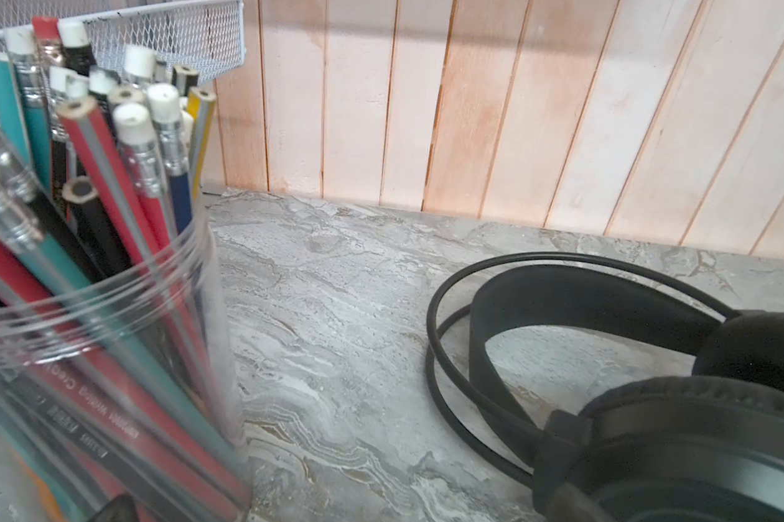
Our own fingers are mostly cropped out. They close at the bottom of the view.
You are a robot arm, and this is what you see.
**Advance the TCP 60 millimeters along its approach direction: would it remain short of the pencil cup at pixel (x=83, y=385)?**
No.

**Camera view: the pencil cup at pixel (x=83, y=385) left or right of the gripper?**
Left.

